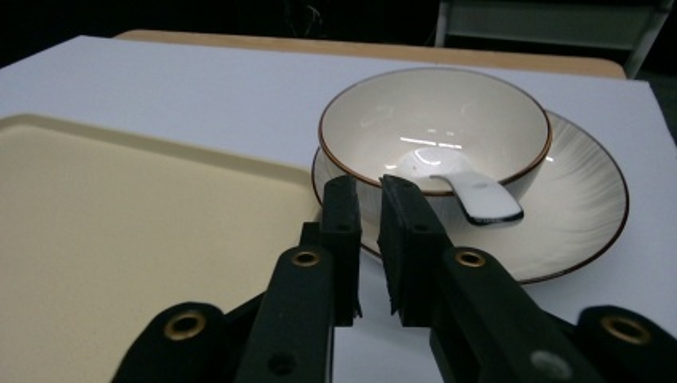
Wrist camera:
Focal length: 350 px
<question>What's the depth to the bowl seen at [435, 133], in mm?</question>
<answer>220 mm.</answer>
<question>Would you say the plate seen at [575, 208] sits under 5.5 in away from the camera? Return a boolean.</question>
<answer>False</answer>
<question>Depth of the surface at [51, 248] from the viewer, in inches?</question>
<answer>9.2 in.</answer>
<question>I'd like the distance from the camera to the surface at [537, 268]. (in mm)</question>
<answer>172 mm.</answer>
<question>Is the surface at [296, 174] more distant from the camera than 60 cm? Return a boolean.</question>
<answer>False</answer>
